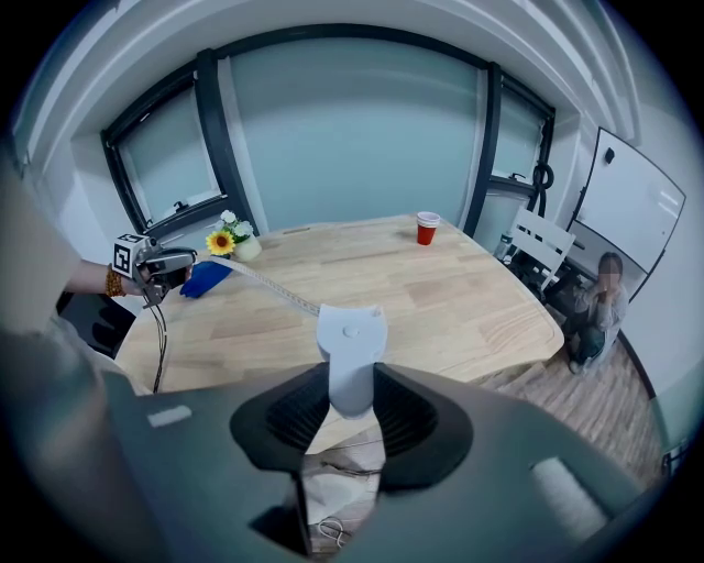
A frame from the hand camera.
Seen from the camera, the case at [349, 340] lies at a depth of 12 centimeters.
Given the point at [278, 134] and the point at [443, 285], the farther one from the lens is the point at [278, 134].
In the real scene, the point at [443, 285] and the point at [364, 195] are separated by 85 centimeters, point to point.
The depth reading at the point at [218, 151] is 58 centimeters.
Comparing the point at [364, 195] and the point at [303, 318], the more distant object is the point at [364, 195].
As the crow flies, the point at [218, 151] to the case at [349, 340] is 110 centimeters.
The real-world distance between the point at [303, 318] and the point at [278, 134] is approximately 98 centimeters.
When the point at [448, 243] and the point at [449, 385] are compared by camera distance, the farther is the point at [448, 243].
